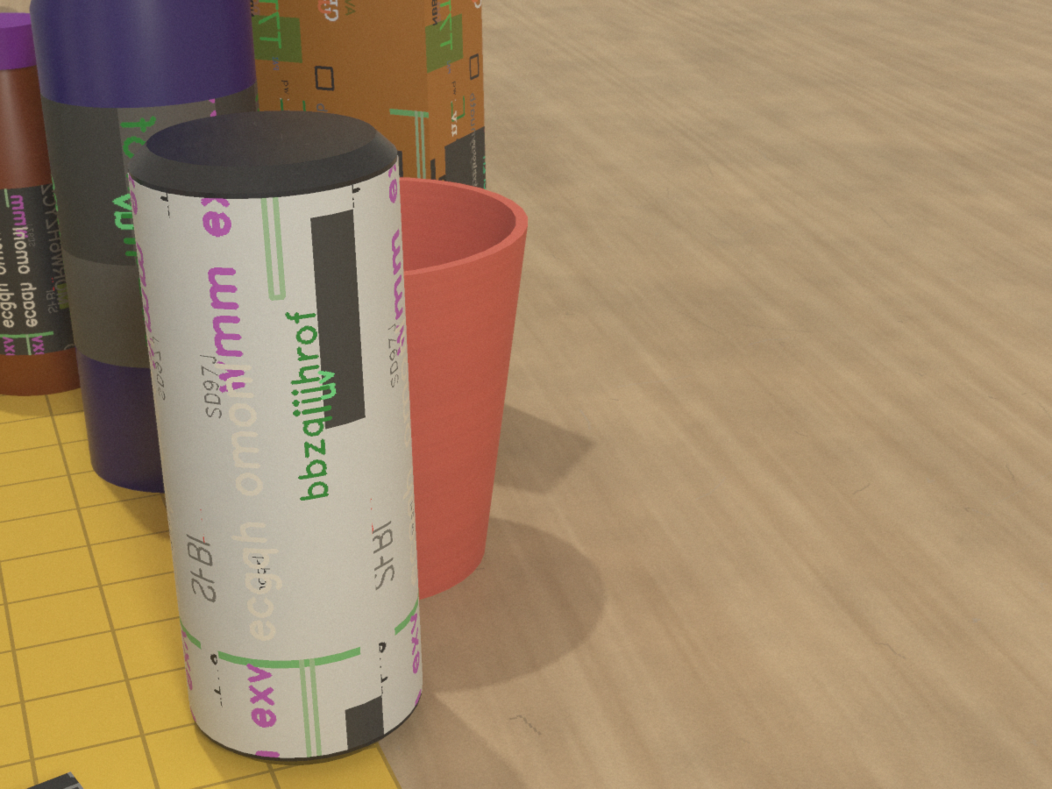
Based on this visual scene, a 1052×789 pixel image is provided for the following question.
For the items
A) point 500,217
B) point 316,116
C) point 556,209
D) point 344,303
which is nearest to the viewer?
point 344,303

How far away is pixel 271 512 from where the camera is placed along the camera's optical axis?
12.46 inches

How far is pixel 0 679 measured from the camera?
378mm

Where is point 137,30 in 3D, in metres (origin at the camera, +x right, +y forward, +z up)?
(-0.102, 0.415, 0.095)

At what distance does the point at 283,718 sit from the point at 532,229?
0.398 meters

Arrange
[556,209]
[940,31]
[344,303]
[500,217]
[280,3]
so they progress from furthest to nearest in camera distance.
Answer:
[940,31]
[556,209]
[280,3]
[500,217]
[344,303]

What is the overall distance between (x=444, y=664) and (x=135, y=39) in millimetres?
182

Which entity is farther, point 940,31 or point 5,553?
point 940,31

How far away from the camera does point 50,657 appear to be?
0.387m

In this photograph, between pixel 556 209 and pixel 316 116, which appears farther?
pixel 556 209

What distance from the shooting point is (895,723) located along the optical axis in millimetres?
357

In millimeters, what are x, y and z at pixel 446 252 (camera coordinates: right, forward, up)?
(-22, 434, 39)

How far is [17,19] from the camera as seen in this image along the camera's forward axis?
512mm

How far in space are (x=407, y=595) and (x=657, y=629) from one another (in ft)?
0.261

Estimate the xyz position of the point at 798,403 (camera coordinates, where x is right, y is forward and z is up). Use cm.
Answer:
(9.0, 52.3, -0.3)

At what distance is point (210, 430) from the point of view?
31.2 centimetres

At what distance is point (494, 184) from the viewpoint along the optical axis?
30.39 inches

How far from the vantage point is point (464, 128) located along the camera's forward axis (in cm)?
48.1

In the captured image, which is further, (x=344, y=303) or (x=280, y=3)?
(x=280, y=3)

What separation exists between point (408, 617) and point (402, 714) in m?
0.023

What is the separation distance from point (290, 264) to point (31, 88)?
0.828ft

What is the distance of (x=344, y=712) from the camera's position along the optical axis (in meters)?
0.338

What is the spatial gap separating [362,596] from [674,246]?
37.6 centimetres
